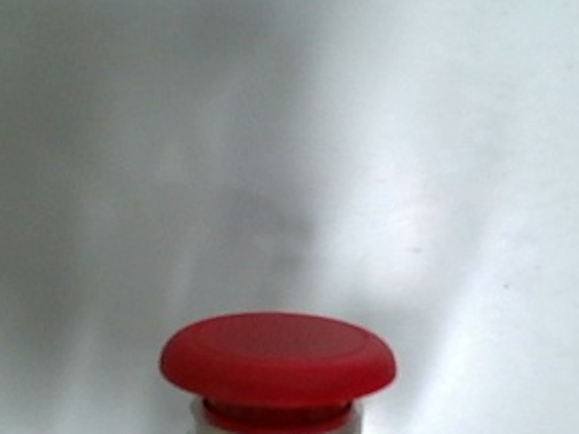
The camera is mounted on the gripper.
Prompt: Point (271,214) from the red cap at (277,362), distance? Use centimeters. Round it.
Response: Looks like 8 cm.

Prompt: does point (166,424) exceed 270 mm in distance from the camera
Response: No.

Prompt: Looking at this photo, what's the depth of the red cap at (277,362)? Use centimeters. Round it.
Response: The depth is 13 cm.

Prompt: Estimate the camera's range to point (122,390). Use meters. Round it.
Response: 0.20 m, roughly.

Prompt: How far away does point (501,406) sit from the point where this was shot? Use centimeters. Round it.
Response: That's 20 cm.

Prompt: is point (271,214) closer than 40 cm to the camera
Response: Yes.

